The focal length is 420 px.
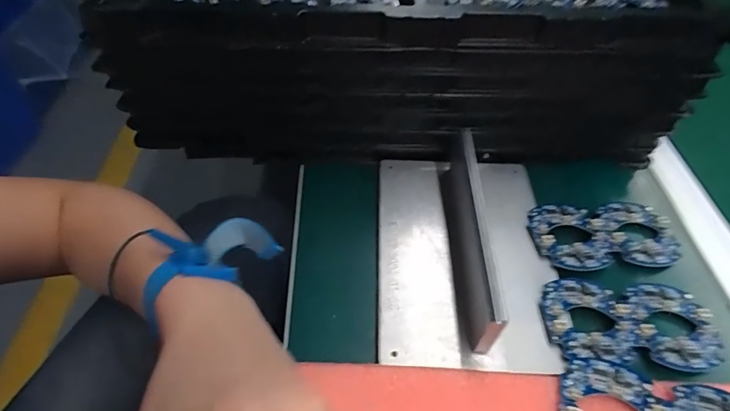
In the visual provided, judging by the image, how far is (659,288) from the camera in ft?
1.100

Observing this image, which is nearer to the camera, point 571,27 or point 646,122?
point 571,27

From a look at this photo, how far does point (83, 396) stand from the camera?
1.062ft

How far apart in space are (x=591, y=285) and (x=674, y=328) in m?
0.063

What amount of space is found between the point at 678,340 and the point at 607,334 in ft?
0.177

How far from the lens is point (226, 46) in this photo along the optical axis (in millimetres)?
329

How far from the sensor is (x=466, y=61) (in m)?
0.343

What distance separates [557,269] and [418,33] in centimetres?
21.8

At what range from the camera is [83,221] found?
0.298 meters

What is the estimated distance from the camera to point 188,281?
0.217m

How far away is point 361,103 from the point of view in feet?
1.224

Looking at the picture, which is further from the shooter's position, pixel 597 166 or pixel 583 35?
pixel 597 166

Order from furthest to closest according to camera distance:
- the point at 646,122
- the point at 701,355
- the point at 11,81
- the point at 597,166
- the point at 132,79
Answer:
the point at 11,81 → the point at 597,166 → the point at 646,122 → the point at 132,79 → the point at 701,355

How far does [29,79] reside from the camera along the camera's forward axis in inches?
54.86

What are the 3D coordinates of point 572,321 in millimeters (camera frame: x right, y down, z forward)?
(152, 85, 310)

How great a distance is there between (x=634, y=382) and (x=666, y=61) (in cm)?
25.3

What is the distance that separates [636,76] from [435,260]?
230 mm

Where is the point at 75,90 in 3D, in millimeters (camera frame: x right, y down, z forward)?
(-980, -389, 1430)

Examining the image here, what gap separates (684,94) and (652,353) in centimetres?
22.7

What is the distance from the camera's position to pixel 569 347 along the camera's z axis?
295 millimetres

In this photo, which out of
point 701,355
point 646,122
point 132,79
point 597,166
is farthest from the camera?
point 597,166

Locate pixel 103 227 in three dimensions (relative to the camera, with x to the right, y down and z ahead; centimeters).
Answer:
(-18.3, 1.5, 29.6)

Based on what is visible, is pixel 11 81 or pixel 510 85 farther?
pixel 11 81
